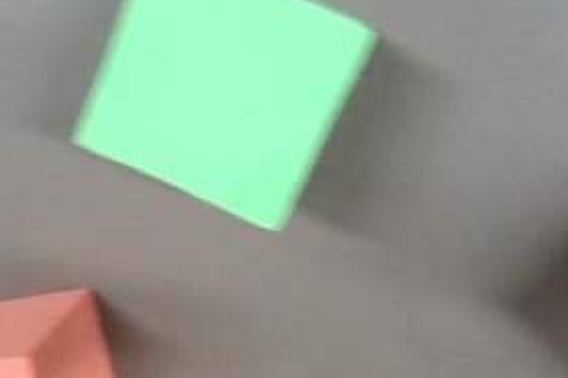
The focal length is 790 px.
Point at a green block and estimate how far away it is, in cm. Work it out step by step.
Position in the image: (225, 82)
Opposite edges: (111, 35), (329, 133)
Span in pixels = √((329 - 111)² + (133 - 35)²) = 239 px
Actual span ≈ 6.2 cm
Depth = focal length × actual span / span in pixels = 790 × 6.2 / 239 = 20.5 cm
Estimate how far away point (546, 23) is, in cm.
25.0
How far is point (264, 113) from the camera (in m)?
0.207
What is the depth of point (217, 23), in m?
0.203
